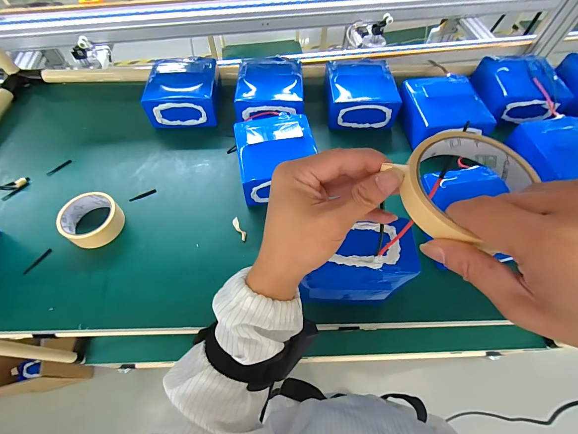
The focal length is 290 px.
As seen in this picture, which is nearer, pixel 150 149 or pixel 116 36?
pixel 150 149

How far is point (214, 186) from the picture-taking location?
55.2 cm

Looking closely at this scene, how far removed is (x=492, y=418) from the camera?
555 mm

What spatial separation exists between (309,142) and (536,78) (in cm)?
48.9

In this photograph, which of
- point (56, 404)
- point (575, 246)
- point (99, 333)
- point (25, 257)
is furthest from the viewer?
point (56, 404)

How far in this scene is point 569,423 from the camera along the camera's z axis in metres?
0.457

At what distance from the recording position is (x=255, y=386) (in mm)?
260

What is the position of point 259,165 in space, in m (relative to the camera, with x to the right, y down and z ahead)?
(-0.053, -0.090, 0.502)

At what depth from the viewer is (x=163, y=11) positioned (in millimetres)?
1172

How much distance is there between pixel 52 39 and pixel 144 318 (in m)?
1.473

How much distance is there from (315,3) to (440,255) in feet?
4.396

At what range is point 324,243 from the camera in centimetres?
20.2

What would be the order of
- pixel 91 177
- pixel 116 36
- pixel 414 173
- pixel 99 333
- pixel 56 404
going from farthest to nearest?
pixel 56 404, pixel 116 36, pixel 91 177, pixel 99 333, pixel 414 173

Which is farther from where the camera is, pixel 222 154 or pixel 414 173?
pixel 222 154

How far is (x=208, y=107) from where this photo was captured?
0.591 meters

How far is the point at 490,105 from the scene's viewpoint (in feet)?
2.021

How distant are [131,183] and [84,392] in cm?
158.3

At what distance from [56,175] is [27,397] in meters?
1.379

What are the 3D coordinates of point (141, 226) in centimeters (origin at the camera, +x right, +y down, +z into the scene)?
(-26.6, 1.7, 51.5)

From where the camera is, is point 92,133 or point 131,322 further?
point 92,133

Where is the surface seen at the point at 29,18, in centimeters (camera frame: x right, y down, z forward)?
(-103.8, -79.2, 114.0)

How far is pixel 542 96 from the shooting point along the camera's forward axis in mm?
567

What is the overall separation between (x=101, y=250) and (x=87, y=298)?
0.083m
